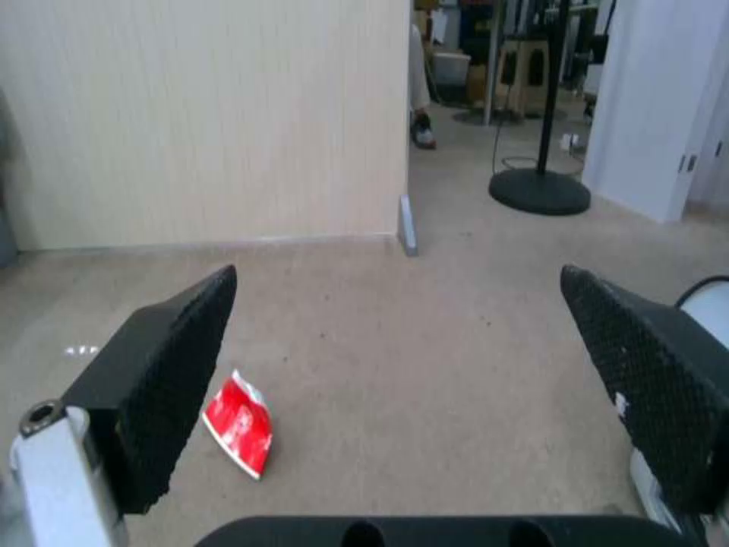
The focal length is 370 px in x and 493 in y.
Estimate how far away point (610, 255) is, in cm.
115.5
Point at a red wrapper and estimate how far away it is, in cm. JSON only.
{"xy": [236, 416], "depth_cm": 62.1}
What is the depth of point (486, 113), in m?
2.849
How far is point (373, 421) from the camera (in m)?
0.656
